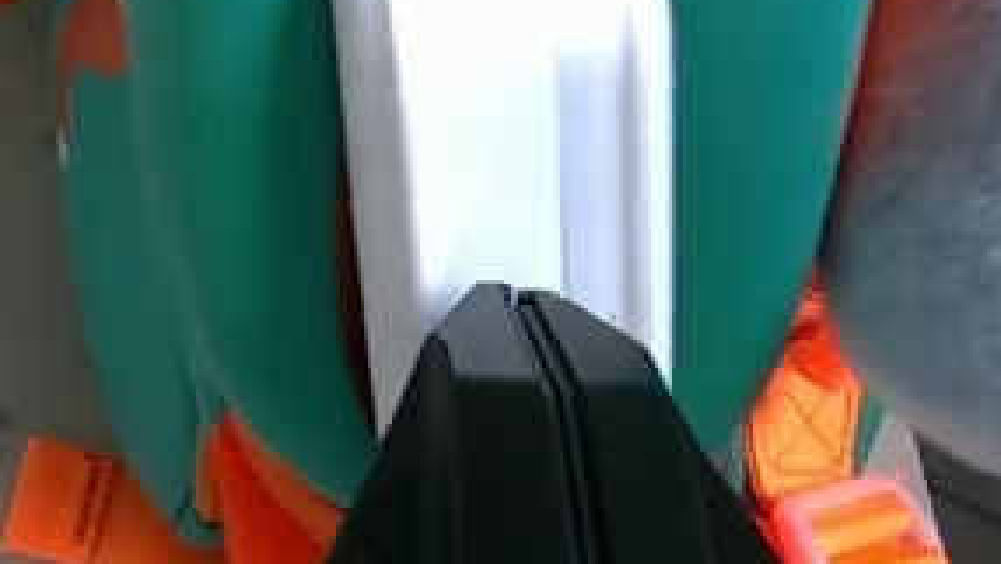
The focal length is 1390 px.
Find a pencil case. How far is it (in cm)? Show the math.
Location: (505, 85)
Edge pixels: (346, 119), (670, 90)
Size in the image = sqrt((670 - 346)^2 + (119 - 90)^2) = 325 px
True size: about 3.2 cm
Depth = focal length * true size / size in the image = 1390 * 3.2 / 325 = 13.7 cm
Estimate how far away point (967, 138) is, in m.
0.130
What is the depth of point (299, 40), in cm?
13.9
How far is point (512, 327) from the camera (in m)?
0.115
